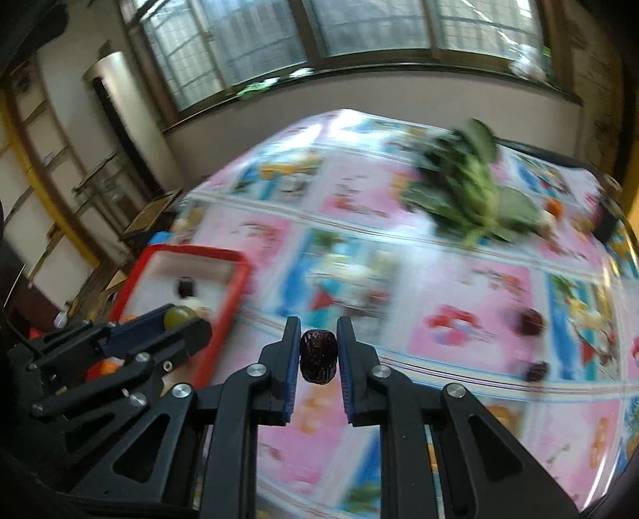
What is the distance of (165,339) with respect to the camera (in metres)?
0.12

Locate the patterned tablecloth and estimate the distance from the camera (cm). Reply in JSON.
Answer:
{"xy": [360, 200], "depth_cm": 30.2}

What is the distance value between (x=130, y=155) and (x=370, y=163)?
5.658ft

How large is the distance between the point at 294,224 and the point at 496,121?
106.4cm

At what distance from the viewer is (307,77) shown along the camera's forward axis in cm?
92.0

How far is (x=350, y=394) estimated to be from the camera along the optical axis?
6.9cm

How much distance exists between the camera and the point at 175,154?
1567mm

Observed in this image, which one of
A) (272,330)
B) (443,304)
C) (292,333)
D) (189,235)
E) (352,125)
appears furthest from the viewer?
(352,125)

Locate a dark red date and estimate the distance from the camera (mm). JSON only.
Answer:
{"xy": [318, 356], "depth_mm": 104}

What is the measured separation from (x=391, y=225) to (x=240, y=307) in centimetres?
19.5

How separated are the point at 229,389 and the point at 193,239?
312 mm

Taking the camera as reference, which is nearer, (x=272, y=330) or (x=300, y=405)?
(x=300, y=405)

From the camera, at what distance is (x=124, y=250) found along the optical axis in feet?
5.15

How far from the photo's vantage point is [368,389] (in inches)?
2.77

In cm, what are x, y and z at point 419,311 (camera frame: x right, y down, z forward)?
(9.0, 4.2, 20.0)

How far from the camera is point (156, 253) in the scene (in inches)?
12.40

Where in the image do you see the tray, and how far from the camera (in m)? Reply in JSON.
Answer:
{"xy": [224, 308], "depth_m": 0.216}

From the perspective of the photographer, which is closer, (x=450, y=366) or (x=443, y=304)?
(x=450, y=366)

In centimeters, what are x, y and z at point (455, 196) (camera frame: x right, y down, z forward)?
(17.5, -8.5, 26.7)

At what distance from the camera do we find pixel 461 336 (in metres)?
0.17

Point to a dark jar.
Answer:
(605, 226)
